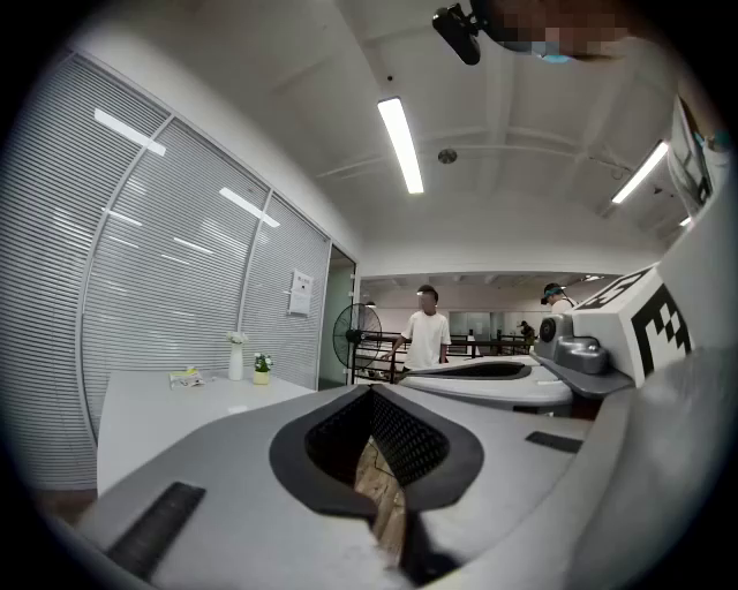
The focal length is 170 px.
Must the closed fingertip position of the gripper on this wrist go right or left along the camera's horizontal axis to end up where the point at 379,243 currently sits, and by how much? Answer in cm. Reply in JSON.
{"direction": "right", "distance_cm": 15.9}

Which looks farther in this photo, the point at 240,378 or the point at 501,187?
the point at 501,187

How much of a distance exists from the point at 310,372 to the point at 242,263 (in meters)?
1.532

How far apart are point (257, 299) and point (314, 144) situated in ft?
7.568

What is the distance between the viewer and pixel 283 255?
1.708 meters

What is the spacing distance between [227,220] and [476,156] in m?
3.335

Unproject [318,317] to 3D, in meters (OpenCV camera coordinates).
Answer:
(-0.710, 0.299, 2.261)

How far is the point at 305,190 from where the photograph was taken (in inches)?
76.18

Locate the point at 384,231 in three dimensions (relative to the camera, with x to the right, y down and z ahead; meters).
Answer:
(0.264, -1.327, 3.437)

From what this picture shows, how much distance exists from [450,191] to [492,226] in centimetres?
104.3

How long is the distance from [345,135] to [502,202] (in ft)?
9.966

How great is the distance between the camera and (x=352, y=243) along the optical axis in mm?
3121

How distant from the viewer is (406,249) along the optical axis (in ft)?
10.561

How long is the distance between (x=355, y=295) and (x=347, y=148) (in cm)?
251.3

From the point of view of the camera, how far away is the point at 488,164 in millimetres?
2115

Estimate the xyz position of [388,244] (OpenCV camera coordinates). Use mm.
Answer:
(324, -1007, 3362)

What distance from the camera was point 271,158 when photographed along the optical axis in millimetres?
1399

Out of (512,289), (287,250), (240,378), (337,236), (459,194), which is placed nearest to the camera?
(240,378)

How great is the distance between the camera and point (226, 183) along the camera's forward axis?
3.398 feet

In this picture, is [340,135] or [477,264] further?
[477,264]

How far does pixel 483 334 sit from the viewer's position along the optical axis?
210.52 inches

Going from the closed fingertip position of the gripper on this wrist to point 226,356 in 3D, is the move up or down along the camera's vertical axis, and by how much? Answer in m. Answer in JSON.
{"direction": "down", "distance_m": 0.434}

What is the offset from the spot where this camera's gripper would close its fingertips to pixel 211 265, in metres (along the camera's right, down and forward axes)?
(-1.206, -0.276, 0.906)

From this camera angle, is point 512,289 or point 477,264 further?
point 512,289

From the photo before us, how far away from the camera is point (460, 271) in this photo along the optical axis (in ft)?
9.227

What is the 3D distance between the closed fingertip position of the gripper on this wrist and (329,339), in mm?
2909

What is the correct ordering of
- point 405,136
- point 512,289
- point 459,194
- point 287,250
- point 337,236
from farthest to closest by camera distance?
1. point 512,289
2. point 459,194
3. point 337,236
4. point 287,250
5. point 405,136
